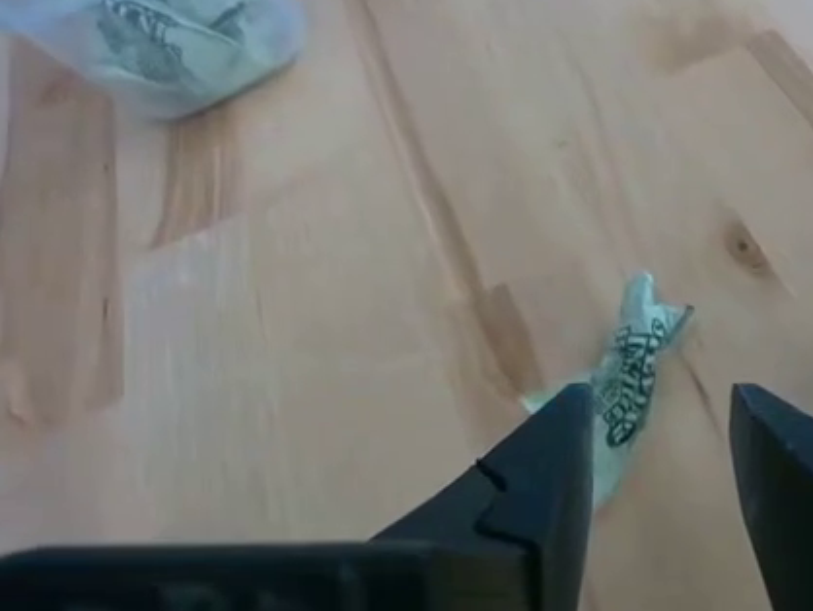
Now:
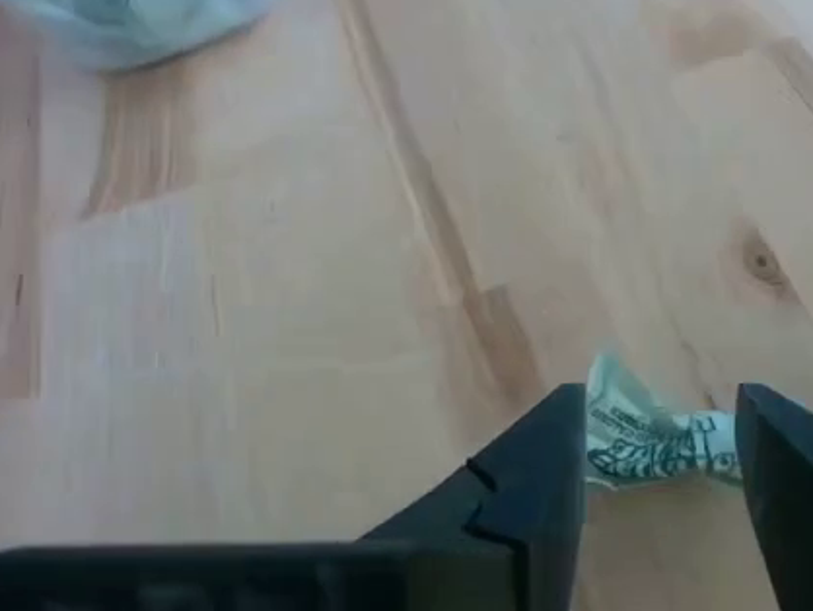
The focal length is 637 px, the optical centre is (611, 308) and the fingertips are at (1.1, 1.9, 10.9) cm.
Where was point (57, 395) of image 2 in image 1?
[137, 401]
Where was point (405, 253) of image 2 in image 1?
[419, 260]
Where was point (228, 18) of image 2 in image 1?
[263, 64]
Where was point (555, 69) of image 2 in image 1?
[550, 81]
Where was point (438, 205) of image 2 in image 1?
[447, 214]
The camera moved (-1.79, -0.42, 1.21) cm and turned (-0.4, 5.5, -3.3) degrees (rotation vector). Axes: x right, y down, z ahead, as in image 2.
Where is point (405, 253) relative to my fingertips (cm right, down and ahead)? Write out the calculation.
In image 1: (419, 260)
Lens distortion: small
Corrected for the turn = (419, 260) rotated by (0.4, -5.5, 3.3) degrees = (353, 241)
Parallax in x = 353 − 405 = -52 px
Pixels from centre = 353 − 611 = -258 px
Depth = (focal length × move right − pixels from centre × move ahead) / parallax = (637 × (-1.79) − (-258) × 1.21) / (-52) = (-1140.23 − (-312.18)) / (-52) = -828.05 / (-52) = 15.9 cm
Right of the camera = (x − centre x) × depth / focal length = (405 − 611) × 15.9 / 637 = -5.1 cm
Down from the camera = (y − centre y) × depth / focal length = (253 − 308) × 15.9 / 637 = -1.4 cm
Offset = (right, down, depth) − fingertips = (-5.1, -1.4, 15.9) − (1.1, 1.9, 10.9) = (-6.2, -3.3, 5.0) cm
Between the fingers? no
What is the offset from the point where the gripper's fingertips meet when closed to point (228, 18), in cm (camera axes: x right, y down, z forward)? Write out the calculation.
In image 1: (263, 64)
Lens distortion: small
Corrected for the turn = (263, 64) rotated by (0.4, -5.5, 3.3) degrees = (194, 22)
Parallax in x = 194 − 228 = -34 px
Pixels from centre = 194 − 611 = -417 px
Depth = (focal length × move right − pixels from centre × move ahead) / parallax = (637 × (-1.79) − (-417) × 1.21) / (-34) = (-1140.23 − (-504.57)) / (-34) = -635.66 / (-34) = 18.7 cm
Right of the camera ≈ -11.4 cm
Down from the camera ≈ -8.6 cm
Offset = (right, down, depth) − fingertips = (-11.4, -8.6, 18.7) − (1.1, 1.9, 10.9) = (-12.5, -10.5, 7.8) cm
Between the fingers? no
